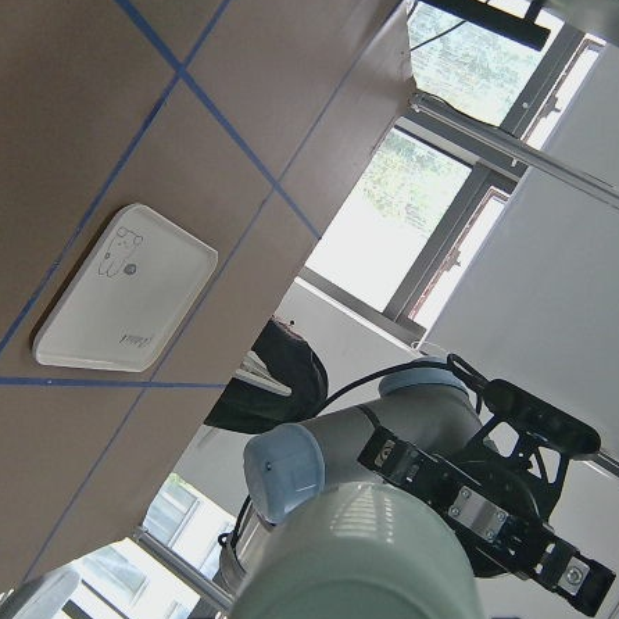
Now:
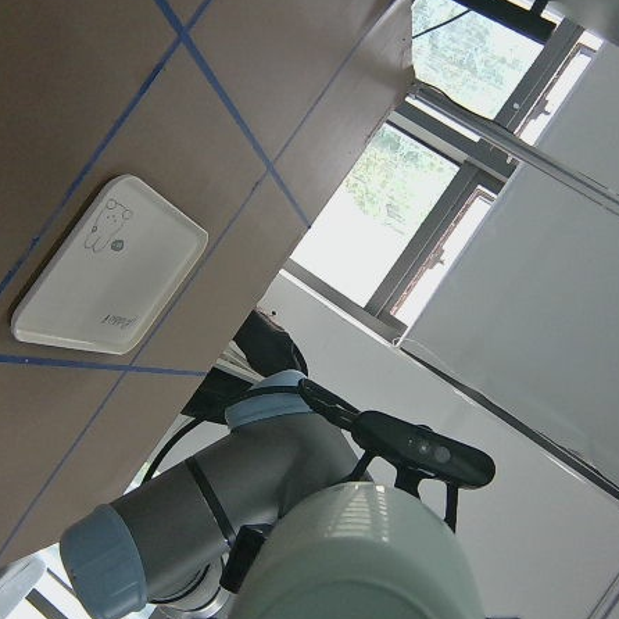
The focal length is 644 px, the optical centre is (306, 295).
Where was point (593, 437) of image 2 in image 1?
[618, 433]
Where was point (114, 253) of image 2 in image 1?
[127, 276]
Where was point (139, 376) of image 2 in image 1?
[159, 391]
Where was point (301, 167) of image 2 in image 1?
[307, 182]
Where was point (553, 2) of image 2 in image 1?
[545, 9]
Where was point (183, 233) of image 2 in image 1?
[194, 254]
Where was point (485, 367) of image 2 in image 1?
[505, 367]
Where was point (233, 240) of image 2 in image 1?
[244, 257]
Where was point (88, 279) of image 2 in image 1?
[104, 303]
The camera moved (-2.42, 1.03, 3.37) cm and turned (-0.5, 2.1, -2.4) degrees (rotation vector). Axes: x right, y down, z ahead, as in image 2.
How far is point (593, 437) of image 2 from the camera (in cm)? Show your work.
Match in image 1: (618, 433)
Lens distortion: small
With the camera's turn undone = (618, 433) rotated by (0.5, -2.1, 2.4) degrees = (583, 437)
Parallax in x = 583 - 593 = -10 px
Pixels from centre = 583 - 306 = 277 px
Depth = (focal length * move right - pixels from centre * move ahead) / parallax = (644 * (-2.42) - 277 * 3.37) / (-10) = (-1558.48 - 933.49) / (-10) = -2491.97 / (-10) = 249.2 cm
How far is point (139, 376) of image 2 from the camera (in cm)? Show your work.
Match in image 1: (159, 391)
Lens distortion: small
With the camera's turn undone = (159, 391) rotated by (0.5, -2.1, 2.4) degrees = (130, 379)
Parallax in x = 130 - 139 = -9 px, too small to triangulate
Depth ~ 110.0 cm
